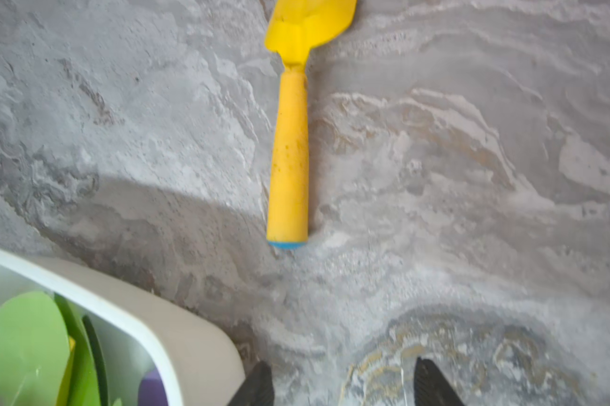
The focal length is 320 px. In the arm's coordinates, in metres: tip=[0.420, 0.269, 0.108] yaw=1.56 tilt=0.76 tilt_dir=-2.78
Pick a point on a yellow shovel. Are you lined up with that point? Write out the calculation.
Yellow shovel: at (316, 0)
Going straight down, the gripper lands at: (400, 333)
Error right in the image ≈ -0.041 m
Error up in the image ≈ 0.189 m
Image right, in the arm's axes = (cos(yaw), sin(yaw)) = (cos(1.56), sin(1.56)) = (0.011, 1.000)
Image up, in the arm's axes = (-sin(yaw), cos(yaw)) = (-1.000, 0.011)
Move = error right · image right + error up · image up = -0.041 · (0.011, 1.000) + 0.189 · (-1.000, 0.011) = (-0.189, -0.039) m
Goal = tip + move = (0.420, 0.269) + (-0.189, -0.039) = (0.231, 0.230) m
Distance to move = √((-0.189)² + (-0.039)²) = 0.193 m
Lined up (within 0.02 m)? 0.193 ≥ 0.02, so no
